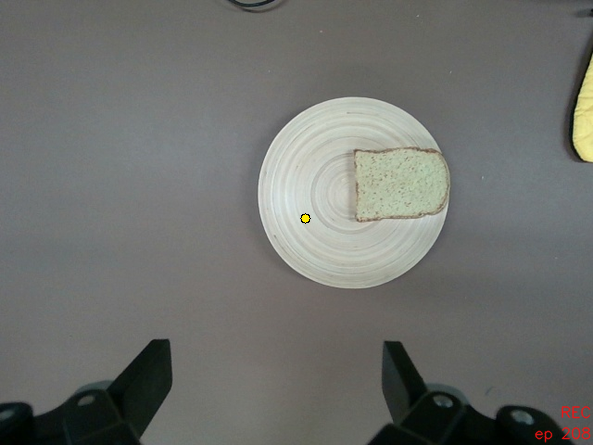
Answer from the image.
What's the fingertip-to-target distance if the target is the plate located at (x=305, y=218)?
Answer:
17.5 inches
